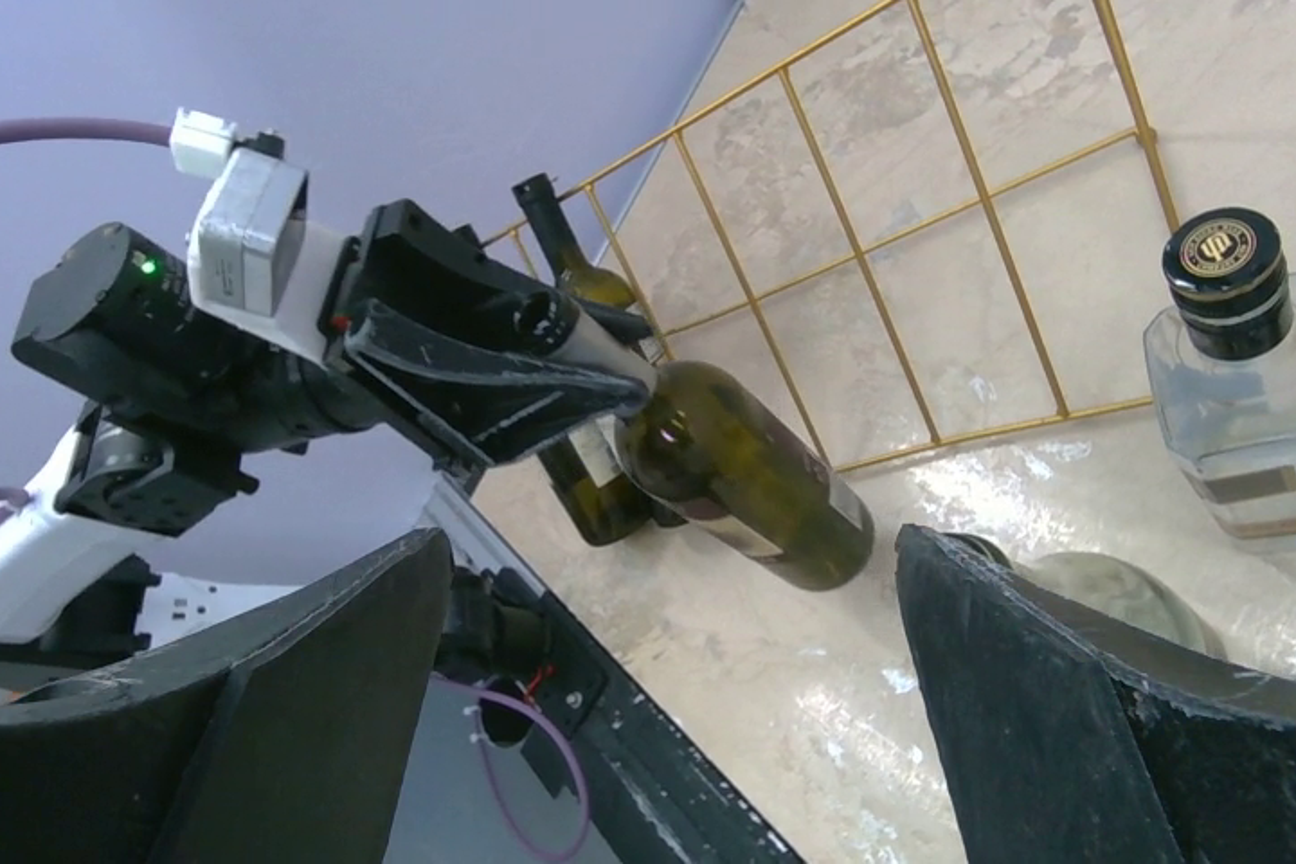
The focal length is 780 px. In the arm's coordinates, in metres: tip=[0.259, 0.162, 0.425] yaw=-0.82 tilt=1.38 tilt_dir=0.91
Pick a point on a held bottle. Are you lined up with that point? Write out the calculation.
Held bottle: at (762, 477)
Where the gripper would land if it went straight down: (1149, 772)
Error right in the picture ≈ -0.103 m
Error up in the picture ≈ 0.133 m
Picture right, in the arm's axes = (cos(yaw), sin(yaw)) = (cos(-0.82), sin(-0.82)) = (0.682, -0.731)
Picture up, in the arm's axes = (-sin(yaw), cos(yaw)) = (0.731, 0.682)
Move = error right * picture right + error up * picture up = -0.103 * (0.682, -0.731) + 0.133 * (0.731, 0.682) = (0.027, 0.166) m
Goal = tip + move = (0.259, 0.162) + (0.027, 0.166) = (0.286, 0.328) m
Length of the move = sqrt(0.027^2 + 0.166^2) = 0.168 m
Lined up (within 0.02 m)? 0.168 >= 0.02, so no
